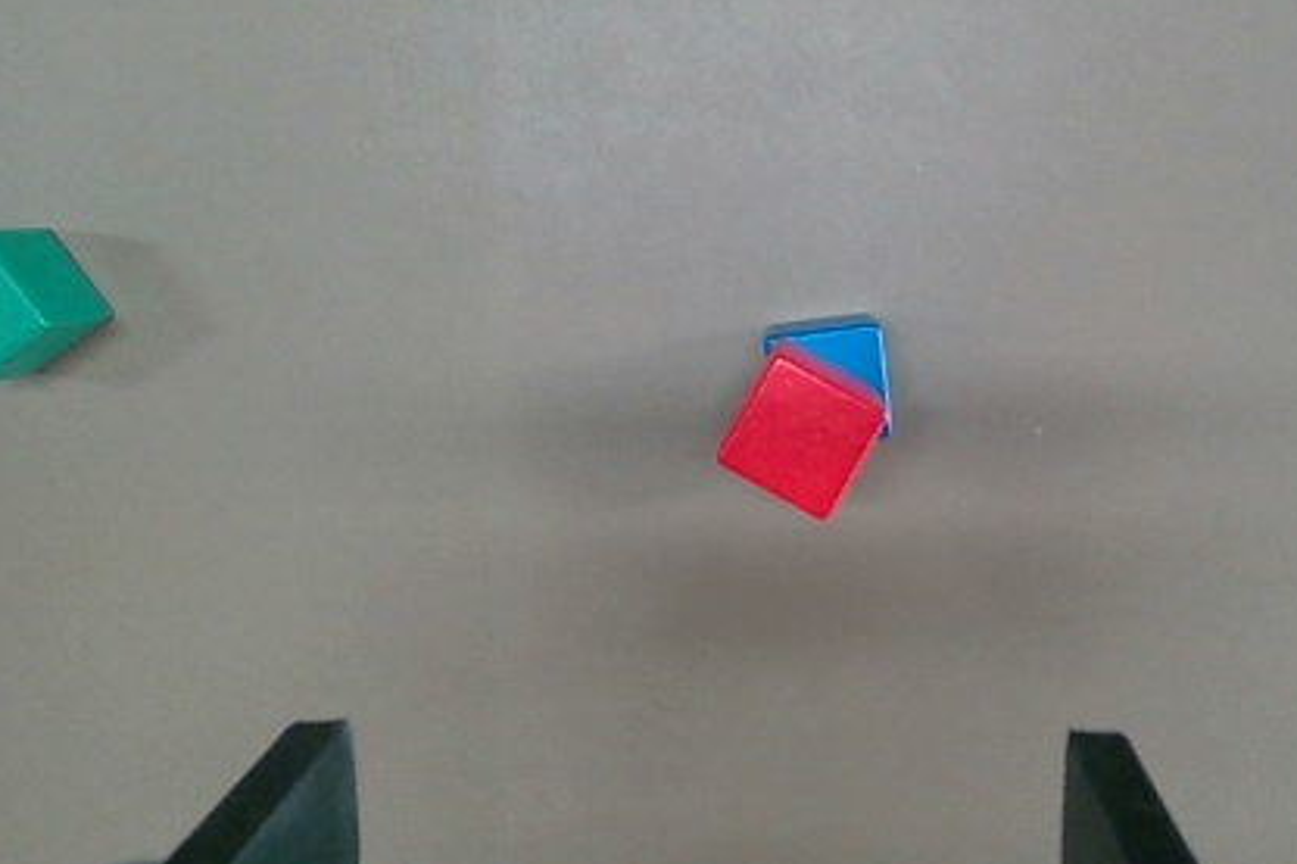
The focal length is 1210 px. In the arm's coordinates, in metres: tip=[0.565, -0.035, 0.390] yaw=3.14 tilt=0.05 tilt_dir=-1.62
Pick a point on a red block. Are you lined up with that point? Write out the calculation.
Red block: pixel (805, 438)
Going straight down, the gripper lands at: (763, 418)
Gap right in the image ≈ 0.017 m
Gap up in the image ≈ -0.008 m
Image right, in the arm's axes = (cos(yaw), sin(yaw)) = (cos(3.14), sin(3.14)) = (-1.000, 0.002)
Image up, in the arm's axes = (-sin(yaw), cos(yaw)) = (-0.002, -1.000)
Move = gap right × image right + gap up × image up = 0.017 × (-1.000, 0.002) + (-0.008) × (-0.002, -1.000) = (-0.017, 0.008) m
Target = tip + move = (0.565, -0.035) + (-0.017, 0.008) = (0.548, -0.027) m
Distance to move = √((-0.017)² + 0.008²) = 0.019 m
Lined up (within 0.02 m)? 0.019 < 0.02, so yes
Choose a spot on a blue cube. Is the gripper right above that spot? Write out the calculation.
Blue cube: pixel (843, 350)
Going straight down, the gripper lands at: (763, 418)
Gap right in the image ≈ 0.033 m
Gap up in the image ≈ 0.020 m
Image right, in the arm's axes = (cos(yaw), sin(yaw)) = (cos(3.14), sin(3.14)) = (-1.000, 0.002)
Image up, in the arm's axes = (-sin(yaw), cos(yaw)) = (-0.002, -1.000)
Move = gap right × image right + gap up × image up = 0.033 × (-1.000, 0.002) + 0.020 × (-0.002, -1.000) = (-0.033, -0.020) m
Target = tip + move = (0.565, -0.035) + (-0.033, -0.020) = (0.532, -0.055) m
Distance to move = √((-0.033)² + (-0.020)²) = 0.039 m
Lined up (within 0.02 m)? 0.039 ≥ 0.02, so no
